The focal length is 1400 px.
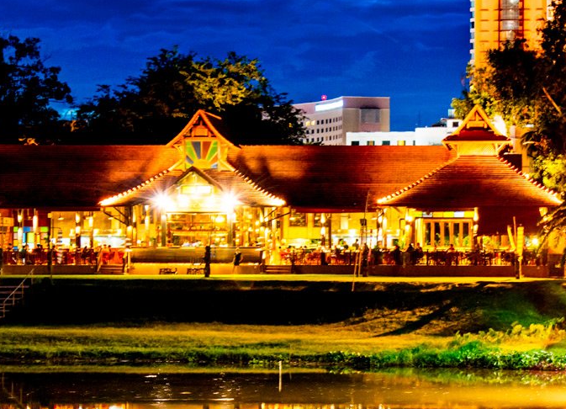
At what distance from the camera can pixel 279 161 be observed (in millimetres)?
70911

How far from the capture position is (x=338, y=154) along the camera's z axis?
7174 centimetres

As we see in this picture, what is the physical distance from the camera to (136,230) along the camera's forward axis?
6543cm

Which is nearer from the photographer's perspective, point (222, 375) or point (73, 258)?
point (222, 375)

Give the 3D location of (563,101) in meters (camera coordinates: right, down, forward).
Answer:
(14.19, -5.21, 69.88)

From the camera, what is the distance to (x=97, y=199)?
67592 mm

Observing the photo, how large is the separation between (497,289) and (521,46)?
77.3 feet

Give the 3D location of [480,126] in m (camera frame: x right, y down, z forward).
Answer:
(9.72, -3.83, 68.36)

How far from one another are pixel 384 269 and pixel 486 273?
434cm

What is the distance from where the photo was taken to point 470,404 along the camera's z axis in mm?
34921

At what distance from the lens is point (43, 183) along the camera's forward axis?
68493 millimetres

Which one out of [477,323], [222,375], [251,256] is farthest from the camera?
[251,256]

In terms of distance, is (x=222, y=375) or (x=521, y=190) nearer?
(x=222, y=375)

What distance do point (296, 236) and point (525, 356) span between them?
84.2 ft

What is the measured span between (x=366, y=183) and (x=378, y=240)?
3.66m

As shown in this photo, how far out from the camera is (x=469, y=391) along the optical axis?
124ft

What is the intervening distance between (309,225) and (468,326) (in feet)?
66.5

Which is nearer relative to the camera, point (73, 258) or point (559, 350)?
point (559, 350)

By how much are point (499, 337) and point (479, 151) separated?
21505mm

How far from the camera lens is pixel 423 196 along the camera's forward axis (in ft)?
209

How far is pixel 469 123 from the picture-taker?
68.4m

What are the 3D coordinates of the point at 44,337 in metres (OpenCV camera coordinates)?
(-7.94, 4.47, 47.68)

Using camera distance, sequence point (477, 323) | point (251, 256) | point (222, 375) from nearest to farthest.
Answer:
1. point (222, 375)
2. point (477, 323)
3. point (251, 256)
